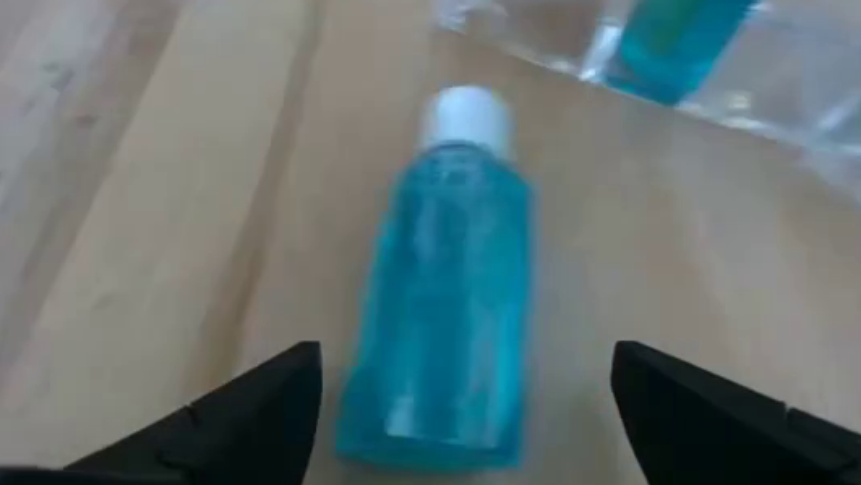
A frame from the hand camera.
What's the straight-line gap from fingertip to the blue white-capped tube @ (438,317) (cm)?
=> 1.7 cm.
